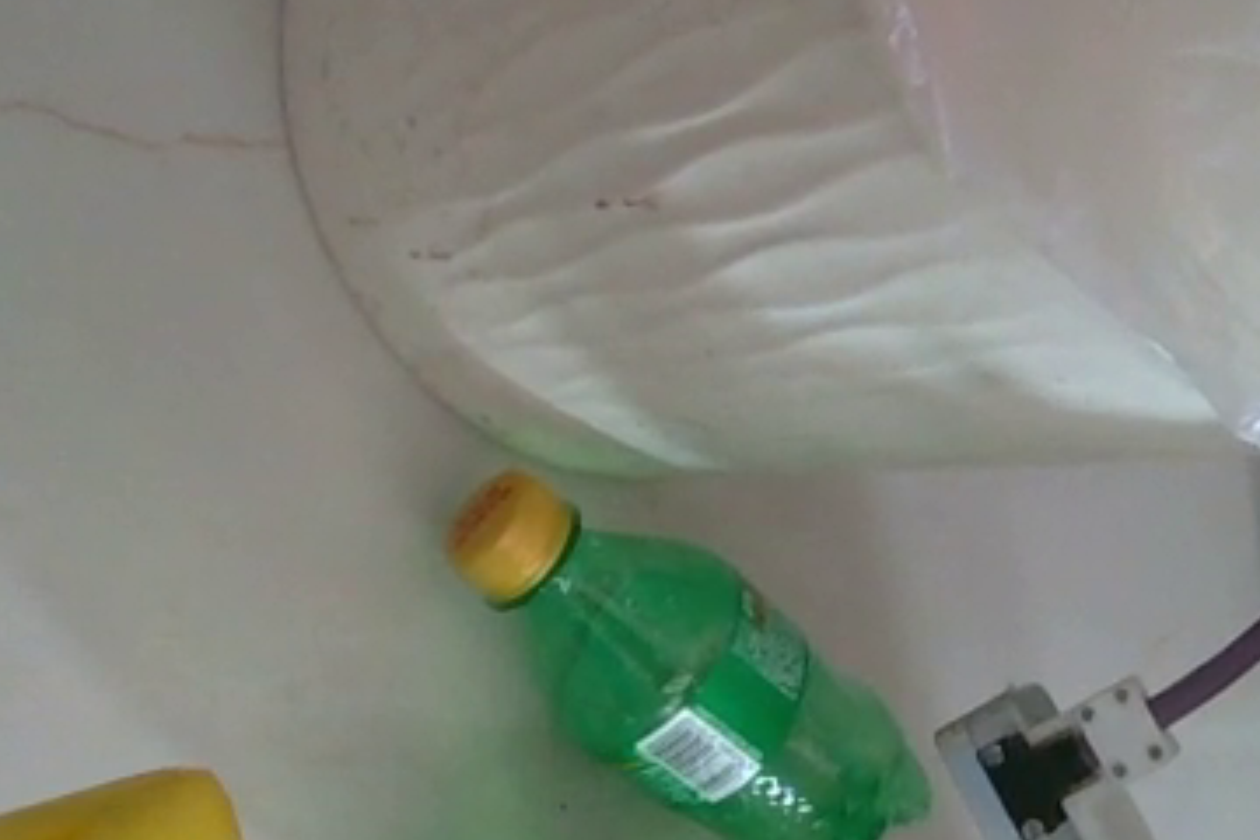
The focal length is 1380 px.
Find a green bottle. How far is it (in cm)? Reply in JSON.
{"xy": [684, 680], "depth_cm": 34.2}
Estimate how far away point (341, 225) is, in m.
0.34
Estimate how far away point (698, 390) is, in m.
0.30
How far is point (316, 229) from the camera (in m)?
0.35
